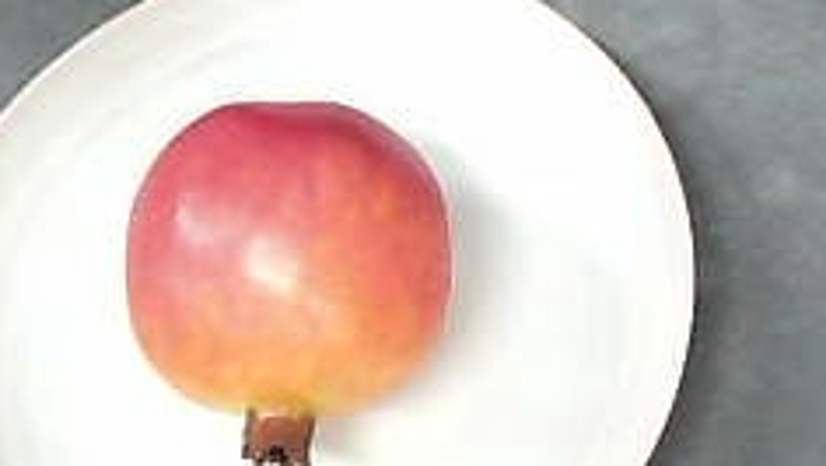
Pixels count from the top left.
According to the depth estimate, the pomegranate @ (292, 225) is 362 mm from the camera.
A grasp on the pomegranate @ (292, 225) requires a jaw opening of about 79 mm.
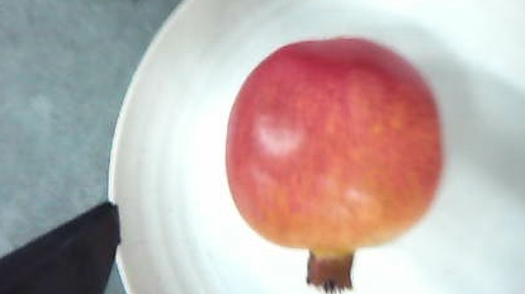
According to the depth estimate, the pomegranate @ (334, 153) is 184 mm from the camera.
